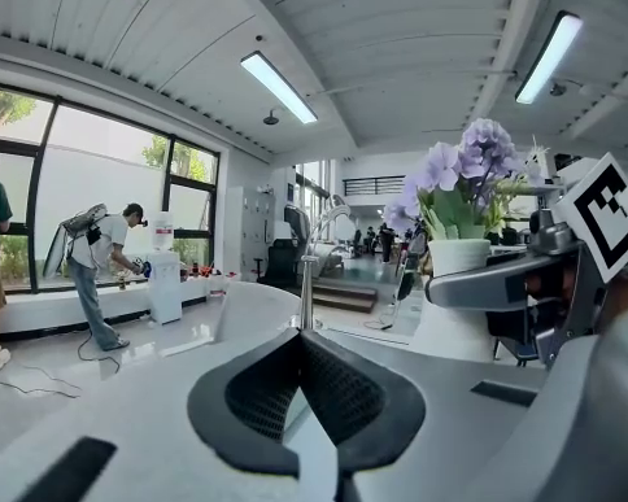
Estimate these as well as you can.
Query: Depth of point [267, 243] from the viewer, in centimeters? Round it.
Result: 353 cm
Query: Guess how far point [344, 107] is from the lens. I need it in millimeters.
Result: 2263 mm
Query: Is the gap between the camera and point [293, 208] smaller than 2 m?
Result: no
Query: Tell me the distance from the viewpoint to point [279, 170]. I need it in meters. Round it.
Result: 4.37 m
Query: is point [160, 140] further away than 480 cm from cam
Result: no
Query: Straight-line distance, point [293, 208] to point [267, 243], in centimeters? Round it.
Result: 136 cm
